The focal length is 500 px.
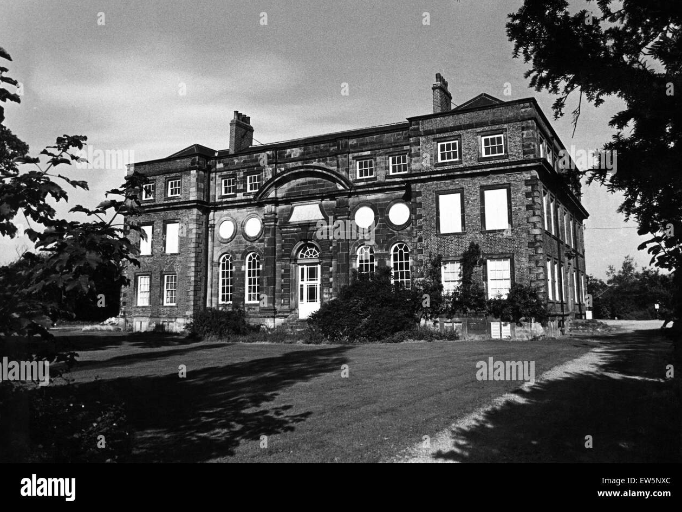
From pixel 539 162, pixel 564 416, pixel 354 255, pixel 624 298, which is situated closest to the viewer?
pixel 564 416

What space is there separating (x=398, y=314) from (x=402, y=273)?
11.4ft

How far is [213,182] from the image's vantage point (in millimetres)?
31936

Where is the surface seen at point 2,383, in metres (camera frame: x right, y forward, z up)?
(-2.79, 4.13, -1.05)

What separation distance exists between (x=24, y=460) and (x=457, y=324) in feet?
66.9

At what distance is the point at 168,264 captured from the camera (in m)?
31.5

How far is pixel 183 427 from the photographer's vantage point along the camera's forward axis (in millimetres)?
7632

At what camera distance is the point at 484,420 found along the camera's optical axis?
25.5 feet

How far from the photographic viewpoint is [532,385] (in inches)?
413

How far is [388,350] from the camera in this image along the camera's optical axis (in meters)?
18.5

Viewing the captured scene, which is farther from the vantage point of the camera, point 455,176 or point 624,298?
point 624,298

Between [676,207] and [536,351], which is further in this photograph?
[536,351]

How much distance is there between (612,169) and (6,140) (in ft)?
20.2

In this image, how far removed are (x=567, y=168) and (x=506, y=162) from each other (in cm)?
1858

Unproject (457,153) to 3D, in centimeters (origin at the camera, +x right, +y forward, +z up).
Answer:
(571, 2434, 500)

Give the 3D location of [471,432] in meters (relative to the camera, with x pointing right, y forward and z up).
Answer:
(1.87, 7.12, -2.52)

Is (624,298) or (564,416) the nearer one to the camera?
(564,416)

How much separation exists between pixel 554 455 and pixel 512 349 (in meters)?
11.2

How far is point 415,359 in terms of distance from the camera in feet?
49.7

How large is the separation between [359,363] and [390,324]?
7883 millimetres

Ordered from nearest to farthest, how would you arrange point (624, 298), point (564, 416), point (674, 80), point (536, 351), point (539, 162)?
point (674, 80) < point (564, 416) < point (536, 351) < point (539, 162) < point (624, 298)

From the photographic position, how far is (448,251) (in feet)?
78.0

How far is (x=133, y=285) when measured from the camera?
32250 millimetres
